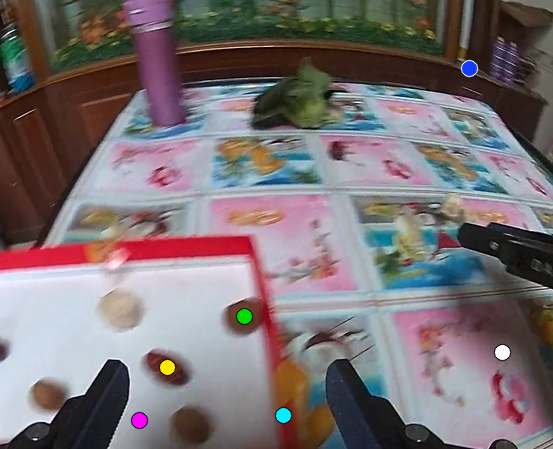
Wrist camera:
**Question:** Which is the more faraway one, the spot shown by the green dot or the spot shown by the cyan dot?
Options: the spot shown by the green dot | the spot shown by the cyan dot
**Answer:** the spot shown by the green dot

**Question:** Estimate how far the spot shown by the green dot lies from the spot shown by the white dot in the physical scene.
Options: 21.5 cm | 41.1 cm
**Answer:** 21.5 cm

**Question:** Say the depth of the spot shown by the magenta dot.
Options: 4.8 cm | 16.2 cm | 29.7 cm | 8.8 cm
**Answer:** 16.2 cm

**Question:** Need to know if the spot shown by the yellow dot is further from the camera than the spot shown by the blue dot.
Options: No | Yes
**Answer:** No

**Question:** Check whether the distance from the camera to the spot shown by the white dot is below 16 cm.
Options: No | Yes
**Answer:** No

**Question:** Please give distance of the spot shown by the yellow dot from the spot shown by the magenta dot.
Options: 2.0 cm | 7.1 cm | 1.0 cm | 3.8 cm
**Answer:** 3.8 cm

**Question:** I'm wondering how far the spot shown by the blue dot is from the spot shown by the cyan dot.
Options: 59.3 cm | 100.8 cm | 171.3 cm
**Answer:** 171.3 cm

